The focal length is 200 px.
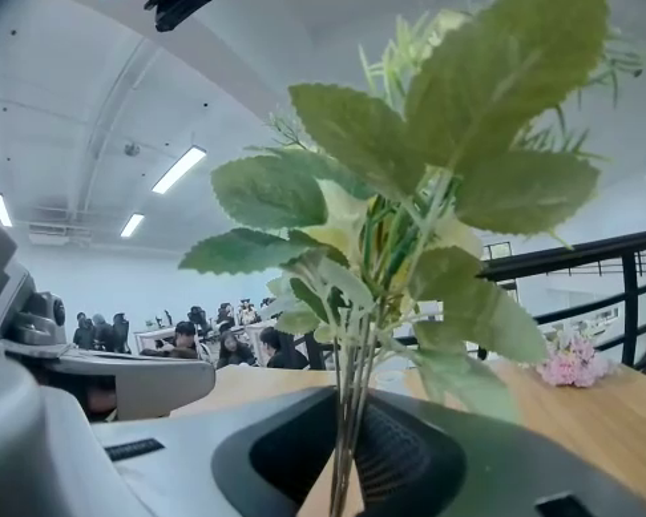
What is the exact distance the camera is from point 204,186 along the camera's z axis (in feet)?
13.541

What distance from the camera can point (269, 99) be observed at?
1.215 m

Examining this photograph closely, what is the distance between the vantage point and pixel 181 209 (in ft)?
15.509

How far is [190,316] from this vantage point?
197.48 inches

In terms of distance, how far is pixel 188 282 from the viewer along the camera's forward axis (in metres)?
5.689

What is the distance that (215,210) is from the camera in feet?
17.392

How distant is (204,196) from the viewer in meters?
4.475
